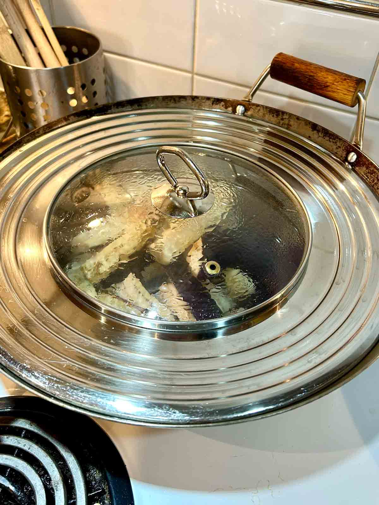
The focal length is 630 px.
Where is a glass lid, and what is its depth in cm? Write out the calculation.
Position in the image: (179, 237)
Edges: (48, 233), (310, 241)
Size in pixels = √((310 − 48)² + (241 − 233)²) = 262 px
Actual size ≈ 20.8 cm
Distance = focal length × actual size / size in pixels = 630 × 20.8 / 262 = 50.0 cm
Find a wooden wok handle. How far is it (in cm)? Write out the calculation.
Position in the image: (316, 79)
Edges: (271, 63), (363, 91)
Size in pixels = √((363 − 271)² + (91 − 63)²) = 96 px
Actual size ≈ 8.5 cm
Distance = focal length × actual size / size in pixels = 630 × 8.5 / 96 = 55.8 cm
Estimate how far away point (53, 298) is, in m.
0.47
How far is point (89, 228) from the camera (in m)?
0.51
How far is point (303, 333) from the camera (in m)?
0.46
